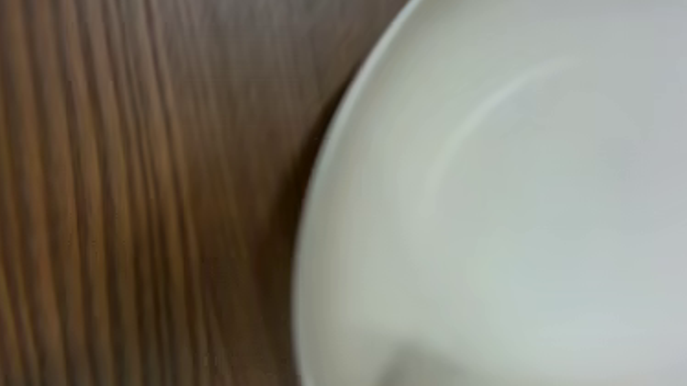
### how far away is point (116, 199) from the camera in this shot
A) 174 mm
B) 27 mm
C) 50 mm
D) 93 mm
A) 174 mm

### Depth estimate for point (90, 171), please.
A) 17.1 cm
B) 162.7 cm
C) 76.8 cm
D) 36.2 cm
A) 17.1 cm

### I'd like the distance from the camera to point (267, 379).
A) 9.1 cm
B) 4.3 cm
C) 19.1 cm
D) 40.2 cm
C) 19.1 cm

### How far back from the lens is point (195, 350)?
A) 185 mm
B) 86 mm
A) 185 mm

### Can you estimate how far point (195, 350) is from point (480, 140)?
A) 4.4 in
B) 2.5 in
A) 4.4 in

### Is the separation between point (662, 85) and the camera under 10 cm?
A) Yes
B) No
B) No

